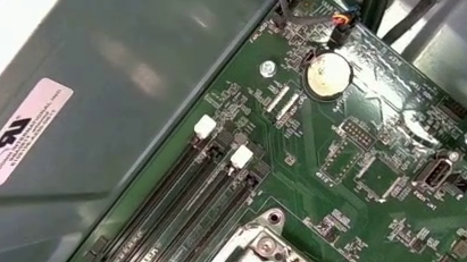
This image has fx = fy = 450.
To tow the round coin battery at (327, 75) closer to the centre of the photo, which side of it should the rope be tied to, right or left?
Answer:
left
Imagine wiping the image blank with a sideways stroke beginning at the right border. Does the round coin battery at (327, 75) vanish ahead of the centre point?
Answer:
yes
